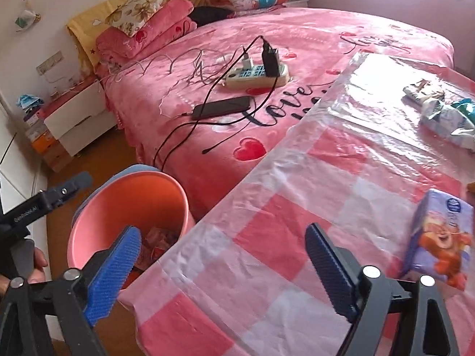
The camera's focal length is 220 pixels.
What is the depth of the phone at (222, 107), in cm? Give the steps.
True size ≈ 14.2 cm
Edges: (192, 113), (250, 102)
Apparent size = sqrt((250 - 192)^2 + (113 - 102)^2) = 59 px
Distance from the camera = focal length * true size / apparent size = 220 * 14.2 / 59 = 52.9 cm
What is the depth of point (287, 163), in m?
0.21
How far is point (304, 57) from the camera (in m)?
0.64
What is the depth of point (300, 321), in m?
0.11
